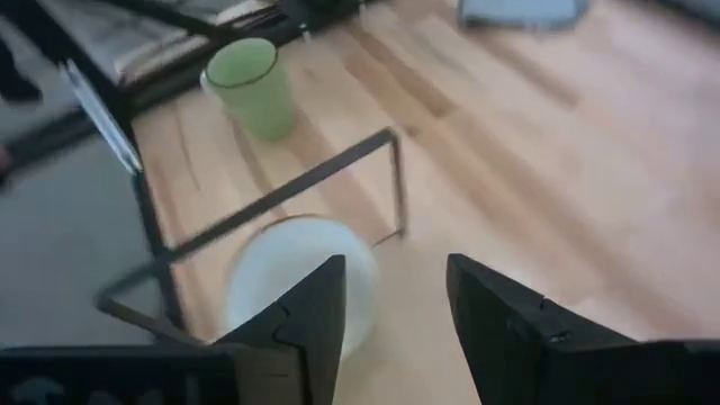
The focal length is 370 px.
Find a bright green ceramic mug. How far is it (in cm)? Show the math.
Location: (243, 78)
Opposite edges: (232, 114), (280, 65)
Size in pixels = √((280 − 232)² + (114 − 65)²) = 69 px
True size ≈ 8.4 cm
Depth = focal length × true size ÷ size in pixels = 370 × 8.4 ÷ 69 = 45.0 cm
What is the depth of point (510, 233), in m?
0.375
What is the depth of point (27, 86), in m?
0.481
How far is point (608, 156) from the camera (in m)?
0.402
